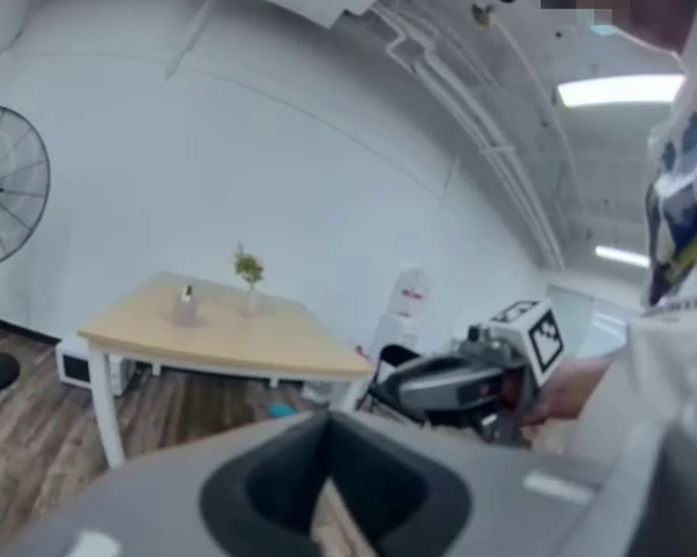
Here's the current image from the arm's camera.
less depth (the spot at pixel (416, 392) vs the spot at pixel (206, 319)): The spot at pixel (416, 392).
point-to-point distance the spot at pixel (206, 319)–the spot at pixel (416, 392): 836mm.
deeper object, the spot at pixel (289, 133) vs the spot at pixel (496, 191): The spot at pixel (496, 191).
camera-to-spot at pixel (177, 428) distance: 881mm.
